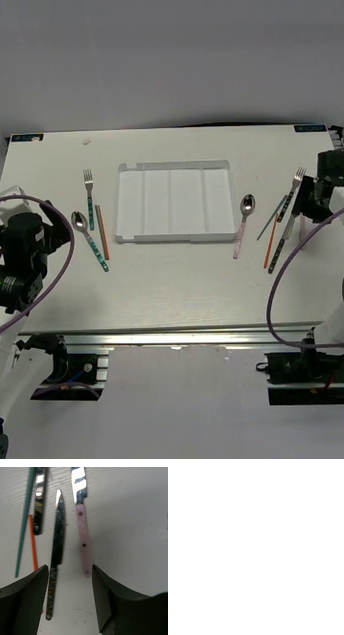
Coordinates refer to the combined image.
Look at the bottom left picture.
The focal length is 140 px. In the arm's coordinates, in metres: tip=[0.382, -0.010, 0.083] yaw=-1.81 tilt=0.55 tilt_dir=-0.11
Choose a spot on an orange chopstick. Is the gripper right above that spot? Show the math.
Orange chopstick: at (34, 544)
Going straight down, the gripper lands at: (75, 548)
Gap right in the picture ≈ -0.065 m
Gap up in the picture ≈ 0.006 m
Picture right, in the arm's axes = (cos(yaw), sin(yaw)) = (cos(-1.81), sin(-1.81)) = (-0.237, -0.972)
Picture up, in the arm's axes = (-sin(yaw), cos(yaw)) = (0.972, -0.237)
Move = gap right × picture right + gap up × picture up = -0.065 × (-0.237, -0.972) + 0.006 × (0.972, -0.237) = (0.021, 0.062) m
Target = tip + move = (0.382, -0.010) + (0.021, 0.062) = (0.403, 0.052) m
Length of the move = √(0.021² + 0.062²) = 0.065 m
Lined up (within 0.02 m)? 0.065 ≥ 0.02, so no
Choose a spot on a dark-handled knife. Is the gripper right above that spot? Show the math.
Dark-handled knife: at (56, 555)
Going straight down, the gripper lands at: (75, 548)
Gap right in the picture ≈ -0.030 m
Gap up in the picture ≈ -0.010 m
Picture right, in the arm's axes = (cos(yaw), sin(yaw)) = (cos(-1.81), sin(-1.81)) = (-0.237, -0.972)
Picture up, in the arm's axes = (-sin(yaw), cos(yaw)) = (0.972, -0.237)
Move = gap right × picture right + gap up × picture up = -0.030 × (-0.237, -0.972) + (-0.010) × (0.972, -0.237) = (-0.003, 0.032) m
Target = tip + move = (0.382, -0.010) + (-0.003, 0.032) = (0.379, 0.022) m
Length of the move = √((-0.003)² + 0.032²) = 0.032 m
Lined up (within 0.02 m)? 0.032 ≥ 0.02, so no
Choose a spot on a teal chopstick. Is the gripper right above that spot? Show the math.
Teal chopstick: at (24, 519)
Going straight down, the gripper lands at: (75, 548)
Gap right in the picture ≈ -0.075 m
Gap up in the picture ≈ 0.043 m
Picture right, in the arm's axes = (cos(yaw), sin(yaw)) = (cos(-1.81), sin(-1.81)) = (-0.237, -0.972)
Picture up, in the arm's axes = (-sin(yaw), cos(yaw)) = (0.972, -0.237)
Move = gap right × picture right + gap up × picture up = -0.075 × (-0.237, -0.972) + 0.043 × (0.972, -0.237) = (0.060, 0.063) m
Target = tip + move = (0.382, -0.010) + (0.060, 0.063) = (0.442, 0.053) m
Length of the move = √(0.060² + 0.063²) = 0.087 m
Lined up (within 0.02 m)? 0.087 ≥ 0.02, so no
